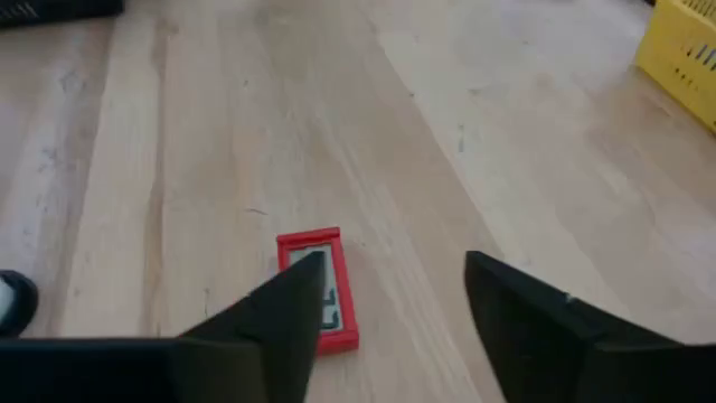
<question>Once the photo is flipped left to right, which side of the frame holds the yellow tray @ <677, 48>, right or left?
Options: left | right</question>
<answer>left</answer>
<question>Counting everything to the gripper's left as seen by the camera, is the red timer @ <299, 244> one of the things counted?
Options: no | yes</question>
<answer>yes</answer>
